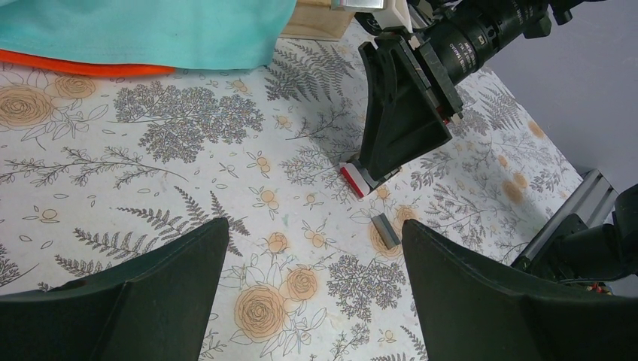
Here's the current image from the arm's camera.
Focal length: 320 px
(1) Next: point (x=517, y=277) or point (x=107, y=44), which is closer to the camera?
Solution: point (x=517, y=277)
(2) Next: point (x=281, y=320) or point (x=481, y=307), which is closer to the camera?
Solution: point (x=481, y=307)
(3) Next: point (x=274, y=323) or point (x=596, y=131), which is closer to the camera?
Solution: point (x=274, y=323)
